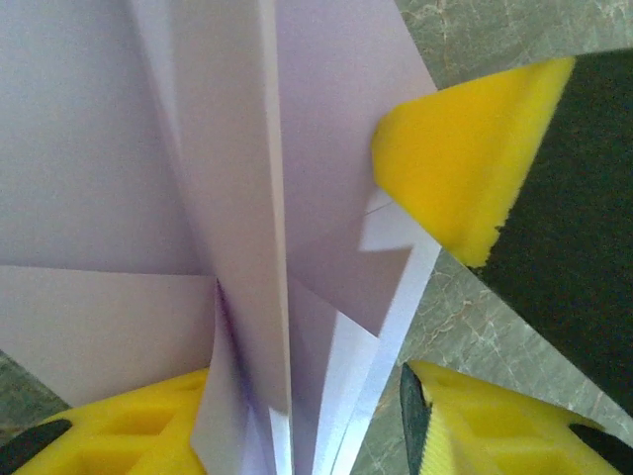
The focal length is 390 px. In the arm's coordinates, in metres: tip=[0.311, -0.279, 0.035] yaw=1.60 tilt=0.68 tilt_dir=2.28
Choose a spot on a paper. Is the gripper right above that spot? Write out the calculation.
Paper: at (100, 335)
Where the gripper would land: (287, 363)
Error right in the image ~ -0.045 m
Error up in the image ~ 0.013 m
Image right, in the arm's axes = (cos(yaw), sin(yaw)) = (cos(1.60), sin(1.60)) = (-0.029, 1.000)
Image up, in the arm's axes = (-sin(yaw), cos(yaw)) = (-1.000, -0.029)
Move = error right * image right + error up * image up = -0.045 * (-0.029, 1.000) + 0.013 * (-1.000, -0.029) = (-0.012, -0.045) m
Target = tip + move = (0.311, -0.279) + (-0.012, -0.045) = (0.299, -0.324) m
Length of the move = sqrt((-0.012)**2 + (-0.045)**2) = 0.047 m
Lined up (within 0.02 m)? 0.047 >= 0.02, so no
